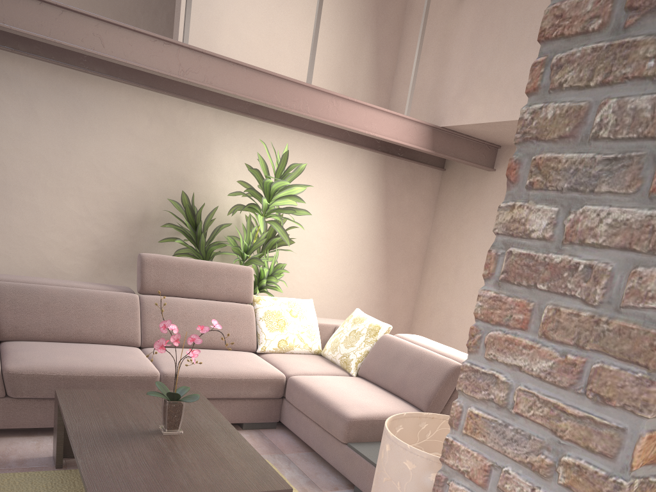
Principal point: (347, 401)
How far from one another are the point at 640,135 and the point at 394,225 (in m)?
4.98

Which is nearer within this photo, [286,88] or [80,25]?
[80,25]

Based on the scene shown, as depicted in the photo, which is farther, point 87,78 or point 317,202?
point 317,202

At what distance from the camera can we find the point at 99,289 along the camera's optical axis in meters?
3.67

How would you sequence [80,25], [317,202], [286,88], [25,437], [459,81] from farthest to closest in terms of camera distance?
[317,202] → [459,81] → [286,88] → [80,25] → [25,437]

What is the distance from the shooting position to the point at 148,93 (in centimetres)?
423

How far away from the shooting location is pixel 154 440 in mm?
2393

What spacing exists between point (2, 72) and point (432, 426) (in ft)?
12.9

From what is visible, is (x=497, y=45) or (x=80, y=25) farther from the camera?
(x=497, y=45)

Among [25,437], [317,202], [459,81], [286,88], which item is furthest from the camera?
[317,202]

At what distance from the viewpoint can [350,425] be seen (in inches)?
121

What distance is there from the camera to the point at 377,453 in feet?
9.92

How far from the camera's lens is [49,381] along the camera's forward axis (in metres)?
2.98

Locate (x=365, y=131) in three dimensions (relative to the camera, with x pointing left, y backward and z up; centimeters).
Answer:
(-13, -438, 203)

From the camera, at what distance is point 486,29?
14.0 ft

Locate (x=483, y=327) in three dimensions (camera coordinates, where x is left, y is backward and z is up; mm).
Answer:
(-260, -1107, 141)

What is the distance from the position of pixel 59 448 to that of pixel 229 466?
1.00 metres

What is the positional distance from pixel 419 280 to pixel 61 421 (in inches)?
162

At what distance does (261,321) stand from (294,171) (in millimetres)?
1191

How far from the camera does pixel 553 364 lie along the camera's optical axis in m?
0.96

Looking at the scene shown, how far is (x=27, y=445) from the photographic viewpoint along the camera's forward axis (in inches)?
116

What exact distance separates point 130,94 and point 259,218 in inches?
50.5

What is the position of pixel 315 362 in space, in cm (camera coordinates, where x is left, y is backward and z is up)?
(23, -407, 27)
